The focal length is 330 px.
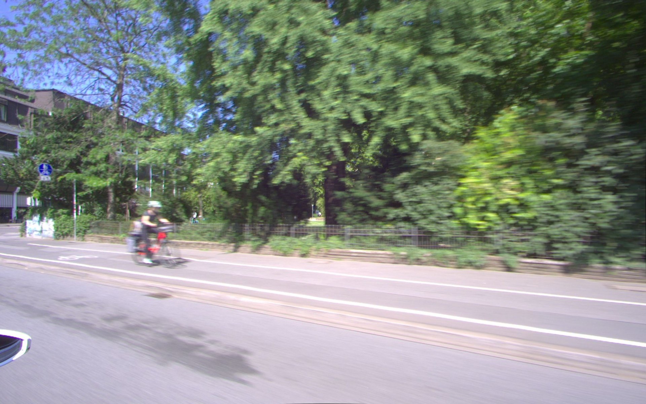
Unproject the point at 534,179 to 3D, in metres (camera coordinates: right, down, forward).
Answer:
(4.87, -0.64, 7.62)

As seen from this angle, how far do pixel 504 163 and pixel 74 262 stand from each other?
39.2ft

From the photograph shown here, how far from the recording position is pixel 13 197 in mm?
41258

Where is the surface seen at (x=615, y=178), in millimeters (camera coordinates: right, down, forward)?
(6499, -640, 7346)

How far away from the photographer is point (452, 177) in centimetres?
866

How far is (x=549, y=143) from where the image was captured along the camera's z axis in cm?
798

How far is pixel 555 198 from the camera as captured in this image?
743 centimetres

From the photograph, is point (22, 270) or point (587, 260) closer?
point (587, 260)

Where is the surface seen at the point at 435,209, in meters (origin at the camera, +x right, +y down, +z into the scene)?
(2.97, 0.04, 8.70)

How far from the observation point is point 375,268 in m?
8.59

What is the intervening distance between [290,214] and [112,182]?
39.9ft

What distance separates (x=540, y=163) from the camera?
7.66m

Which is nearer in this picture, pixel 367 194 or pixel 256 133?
pixel 367 194

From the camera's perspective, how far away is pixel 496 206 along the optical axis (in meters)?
8.09

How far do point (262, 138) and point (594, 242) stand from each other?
8381mm

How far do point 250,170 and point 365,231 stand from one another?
4.07 m

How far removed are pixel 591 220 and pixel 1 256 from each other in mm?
17322

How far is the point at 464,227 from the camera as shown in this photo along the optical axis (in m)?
8.43

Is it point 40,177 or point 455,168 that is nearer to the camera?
point 455,168

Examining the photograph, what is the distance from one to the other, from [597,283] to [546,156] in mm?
3075

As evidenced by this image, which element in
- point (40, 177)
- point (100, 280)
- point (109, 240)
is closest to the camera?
point (100, 280)

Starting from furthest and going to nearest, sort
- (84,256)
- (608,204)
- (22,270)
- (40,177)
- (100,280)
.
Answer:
(40,177) → (84,256) → (22,270) → (100,280) → (608,204)

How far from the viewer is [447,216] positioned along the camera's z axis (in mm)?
8615
